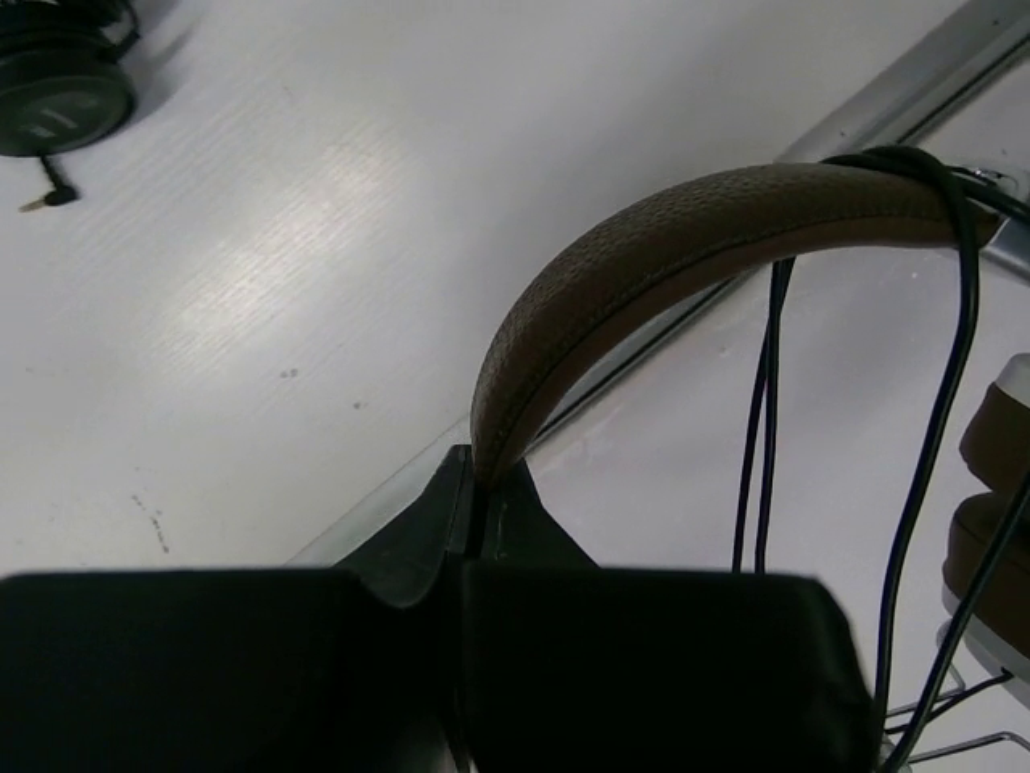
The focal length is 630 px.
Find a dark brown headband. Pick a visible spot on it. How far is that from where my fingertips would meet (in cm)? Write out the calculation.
Where the fingertips would meet: pixel (489, 463), depth ≈ 14.9 cm
Dark brown headband: pixel (716, 226), depth ≈ 10.1 cm
Ahead = object depth − fingertip depth = 10.1 − 14.9 = -4.8 cm
Right of the fingertips ≈ 3.8 cm
Down from the fingertips ≈ -4.3 cm
Distance = √(ahead² + right² + down²) = √((-4.8)² + 3.8² + (-4.3)²) = 7.5 cm
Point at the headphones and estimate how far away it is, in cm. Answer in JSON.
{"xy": [66, 89], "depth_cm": 25.1}
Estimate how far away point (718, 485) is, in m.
0.40
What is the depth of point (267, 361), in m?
0.34
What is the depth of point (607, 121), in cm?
32.5
